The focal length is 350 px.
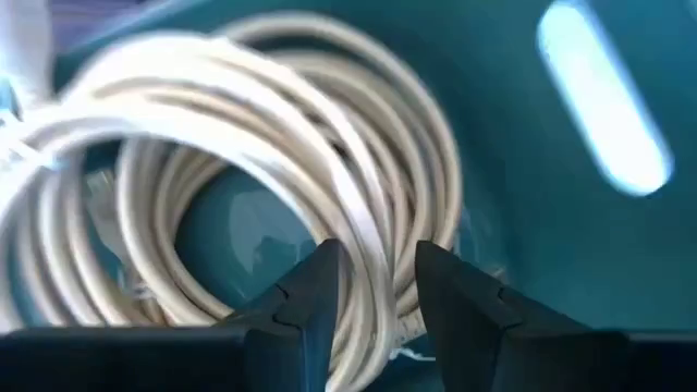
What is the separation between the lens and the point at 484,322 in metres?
0.07

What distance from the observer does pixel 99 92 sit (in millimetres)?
113

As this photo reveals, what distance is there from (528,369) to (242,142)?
0.303ft

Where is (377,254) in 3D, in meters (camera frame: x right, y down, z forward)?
(0.010, 0.019, 0.113)

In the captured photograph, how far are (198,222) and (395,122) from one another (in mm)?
107

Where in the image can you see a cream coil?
(376, 234)

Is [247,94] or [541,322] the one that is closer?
[541,322]

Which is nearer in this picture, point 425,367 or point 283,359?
point 283,359

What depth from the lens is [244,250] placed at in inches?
6.94

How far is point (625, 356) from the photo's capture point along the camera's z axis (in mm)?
37

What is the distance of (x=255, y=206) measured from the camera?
0.18 m

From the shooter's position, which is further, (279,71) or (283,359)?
(279,71)

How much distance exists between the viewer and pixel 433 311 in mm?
91

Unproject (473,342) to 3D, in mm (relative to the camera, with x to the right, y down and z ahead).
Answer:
(25, 29, 70)

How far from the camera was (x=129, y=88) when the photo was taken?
0.374 ft

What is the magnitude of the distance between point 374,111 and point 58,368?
0.13m

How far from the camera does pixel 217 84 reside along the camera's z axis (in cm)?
11.1

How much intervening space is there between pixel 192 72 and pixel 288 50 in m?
0.05
